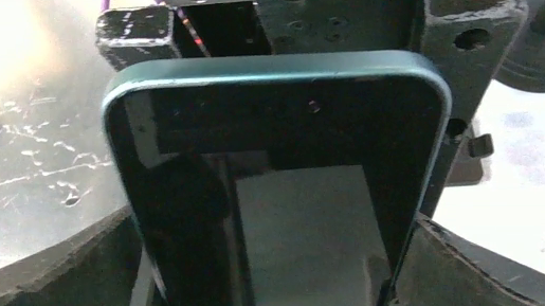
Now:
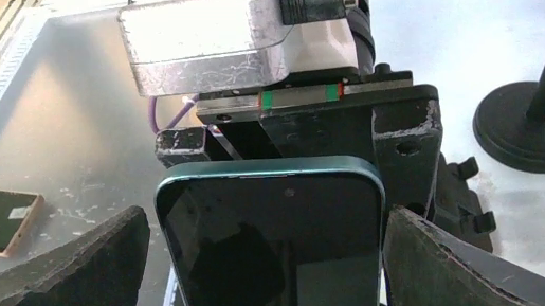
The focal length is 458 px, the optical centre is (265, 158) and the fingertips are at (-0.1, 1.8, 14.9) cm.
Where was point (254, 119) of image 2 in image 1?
out of view
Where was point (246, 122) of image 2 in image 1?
[226, 3]
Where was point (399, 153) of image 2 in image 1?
[456, 47]
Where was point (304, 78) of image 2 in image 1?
out of view
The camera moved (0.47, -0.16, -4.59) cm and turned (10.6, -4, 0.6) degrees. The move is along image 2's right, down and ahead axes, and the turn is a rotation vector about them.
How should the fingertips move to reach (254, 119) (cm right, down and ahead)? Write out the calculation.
Match in image 1: out of view, so can't triangulate
Depth by eye ~ 17.3 cm
Right of the camera = (x - centre x) * depth / focal length = (254 - 265) * 17.3 / 458 = -0.4 cm
Down from the camera = (y - centre y) * depth / focal length = (119 - 158) * 17.3 / 458 = -1.5 cm
From the fingertips = (right, down, depth) - fingertips = (-0.4, -1.5, 17.3) - (-0.1, 1.8, 14.9) = (-0.3, -3.3, 2.4) cm
Between the fingers? no
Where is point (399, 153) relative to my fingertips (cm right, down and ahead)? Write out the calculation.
Match in image 1: (456, 47)
Lens distortion: small
With the camera's turn undone = (456, 47) rotated by (-10.6, 4, -0.6) degrees = (488, 130)
Shift in x = 488 - 399 = 89 px
Pixels from centre = 488 - 265 = 223 px
Depth = (focal length * move right - pixels from centre * move ahead) / shift = (458 * 0.47 - 223 * (-4.59)) / 89 = (215.26 - (-1023.57)) / 89 = 1238.83 / 89 = 13.9 cm
Right of the camera = (x - centre x) * depth / focal length = (399 - 265) * 13.9 / 458 = 4.1 cm
Down from the camera = (y - centre y) * depth / focal length = (153 - 158) * 13.9 / 458 = -0.2 cm
From the fingertips = (right, down, depth) - fingertips = (4.1, -0.2, 13.9) - (-0.1, 1.8, 14.9) = (4.2, -2.0, -1.0) cm
Between the fingers? no
